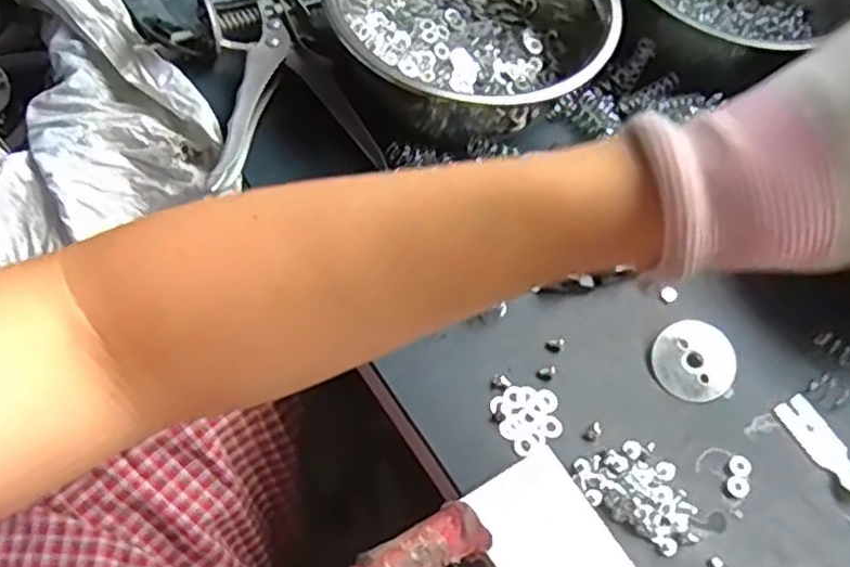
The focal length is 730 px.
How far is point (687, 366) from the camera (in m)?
0.423
